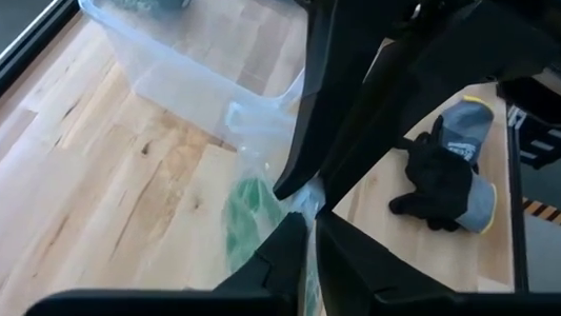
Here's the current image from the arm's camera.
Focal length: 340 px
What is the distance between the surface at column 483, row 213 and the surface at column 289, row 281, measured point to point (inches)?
18.8 in

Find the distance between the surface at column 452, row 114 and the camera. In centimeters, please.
52.7 cm

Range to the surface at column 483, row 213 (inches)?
17.8 in

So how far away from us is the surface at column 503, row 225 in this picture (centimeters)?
49.4 cm

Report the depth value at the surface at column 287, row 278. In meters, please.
0.062 m

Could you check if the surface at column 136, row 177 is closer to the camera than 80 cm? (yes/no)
Yes

